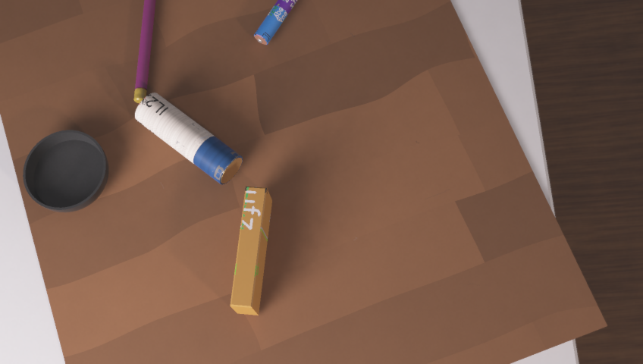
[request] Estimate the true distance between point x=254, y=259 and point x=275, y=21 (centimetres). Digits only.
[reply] 16.0
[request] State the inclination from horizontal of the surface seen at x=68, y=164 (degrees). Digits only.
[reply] 0
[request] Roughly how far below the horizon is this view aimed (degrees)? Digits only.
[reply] 71
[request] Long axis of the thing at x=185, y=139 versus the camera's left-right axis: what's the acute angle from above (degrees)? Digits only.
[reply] 38
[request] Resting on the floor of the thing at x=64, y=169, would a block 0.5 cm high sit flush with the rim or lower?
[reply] Yes.
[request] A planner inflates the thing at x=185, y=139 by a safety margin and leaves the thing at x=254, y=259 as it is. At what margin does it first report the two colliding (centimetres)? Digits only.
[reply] 1.8
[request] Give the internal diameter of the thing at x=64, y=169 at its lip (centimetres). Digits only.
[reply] 4.8
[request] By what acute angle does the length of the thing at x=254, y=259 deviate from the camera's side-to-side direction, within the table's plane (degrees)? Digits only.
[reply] 84
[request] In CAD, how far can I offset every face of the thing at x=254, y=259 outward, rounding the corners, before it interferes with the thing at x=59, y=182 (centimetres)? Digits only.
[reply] 8.9
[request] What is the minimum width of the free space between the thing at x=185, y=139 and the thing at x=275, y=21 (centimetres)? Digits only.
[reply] 6.8
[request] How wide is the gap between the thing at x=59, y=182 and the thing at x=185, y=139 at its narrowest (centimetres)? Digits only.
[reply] 2.7
